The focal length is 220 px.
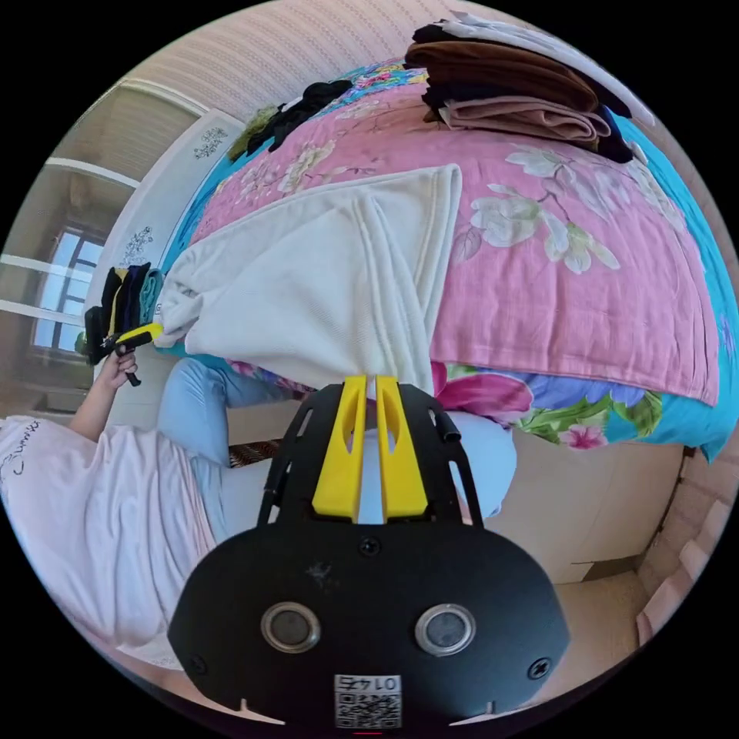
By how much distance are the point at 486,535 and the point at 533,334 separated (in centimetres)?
16.6

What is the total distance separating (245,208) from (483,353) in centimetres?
65.1

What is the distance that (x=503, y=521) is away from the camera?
0.527 metres

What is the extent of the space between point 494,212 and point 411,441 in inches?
9.40

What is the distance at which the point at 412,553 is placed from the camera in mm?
42

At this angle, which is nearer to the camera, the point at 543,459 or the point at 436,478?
the point at 436,478

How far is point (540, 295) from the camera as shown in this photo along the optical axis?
142mm

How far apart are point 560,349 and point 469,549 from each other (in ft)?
0.572

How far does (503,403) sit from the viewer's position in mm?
181

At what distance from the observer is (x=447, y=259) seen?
17.2 cm

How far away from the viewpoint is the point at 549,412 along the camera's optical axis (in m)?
0.165

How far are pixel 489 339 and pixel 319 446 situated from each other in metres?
0.162

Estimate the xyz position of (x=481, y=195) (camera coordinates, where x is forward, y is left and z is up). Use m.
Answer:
(0.168, -0.121, 0.199)

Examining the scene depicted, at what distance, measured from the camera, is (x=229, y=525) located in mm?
191

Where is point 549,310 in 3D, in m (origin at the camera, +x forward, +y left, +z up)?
(0.138, -0.148, 0.055)

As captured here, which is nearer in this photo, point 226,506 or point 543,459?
point 226,506

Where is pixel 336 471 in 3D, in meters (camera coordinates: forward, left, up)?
(0.069, 0.012, -0.032)

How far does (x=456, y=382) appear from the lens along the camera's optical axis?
19.7 centimetres

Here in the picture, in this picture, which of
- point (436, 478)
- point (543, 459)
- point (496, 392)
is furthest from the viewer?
point (543, 459)

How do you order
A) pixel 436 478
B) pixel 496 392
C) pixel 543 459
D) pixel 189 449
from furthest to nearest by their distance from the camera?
1. pixel 543 459
2. pixel 189 449
3. pixel 496 392
4. pixel 436 478

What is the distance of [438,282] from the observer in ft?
0.561

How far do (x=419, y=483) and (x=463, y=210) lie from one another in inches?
9.92

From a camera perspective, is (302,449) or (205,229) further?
(205,229)
